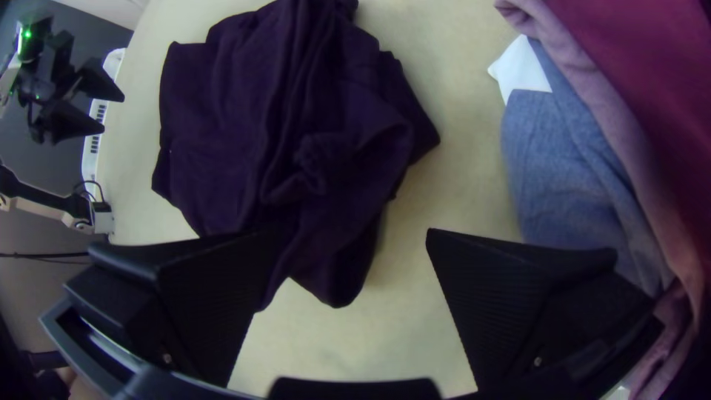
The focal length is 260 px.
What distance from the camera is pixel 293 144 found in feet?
0.449

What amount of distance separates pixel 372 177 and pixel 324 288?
0.256 ft

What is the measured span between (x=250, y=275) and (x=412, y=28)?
0.203m

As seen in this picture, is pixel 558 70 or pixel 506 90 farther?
pixel 506 90

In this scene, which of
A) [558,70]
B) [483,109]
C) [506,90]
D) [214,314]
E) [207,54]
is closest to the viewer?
[214,314]

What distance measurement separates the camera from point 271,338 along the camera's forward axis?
21.1 cm

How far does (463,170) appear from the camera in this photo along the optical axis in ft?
0.539

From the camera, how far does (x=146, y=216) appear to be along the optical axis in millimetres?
311

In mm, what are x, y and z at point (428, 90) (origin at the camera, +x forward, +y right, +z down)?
(176, 53, -59)

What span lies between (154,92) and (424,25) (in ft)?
1.442

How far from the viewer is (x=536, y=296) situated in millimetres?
41

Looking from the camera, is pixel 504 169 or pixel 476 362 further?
pixel 504 169

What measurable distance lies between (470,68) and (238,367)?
413mm

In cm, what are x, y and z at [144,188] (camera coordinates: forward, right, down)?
(31.6, -35.3, 3.1)

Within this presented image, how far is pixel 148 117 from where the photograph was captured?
329 millimetres

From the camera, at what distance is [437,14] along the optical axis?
0.575 feet

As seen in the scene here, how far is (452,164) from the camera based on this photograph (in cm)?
16.7

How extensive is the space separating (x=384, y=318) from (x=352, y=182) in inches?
4.69

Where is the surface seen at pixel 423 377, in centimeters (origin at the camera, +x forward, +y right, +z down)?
(15.8, 5.7, 17.8)

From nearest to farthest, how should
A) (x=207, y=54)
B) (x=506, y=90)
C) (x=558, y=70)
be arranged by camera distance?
1. (x=558, y=70)
2. (x=506, y=90)
3. (x=207, y=54)

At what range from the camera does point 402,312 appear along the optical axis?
0.561 ft

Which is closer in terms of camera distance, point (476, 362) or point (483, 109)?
point (476, 362)

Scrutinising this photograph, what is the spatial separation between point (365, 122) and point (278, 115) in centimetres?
5.1
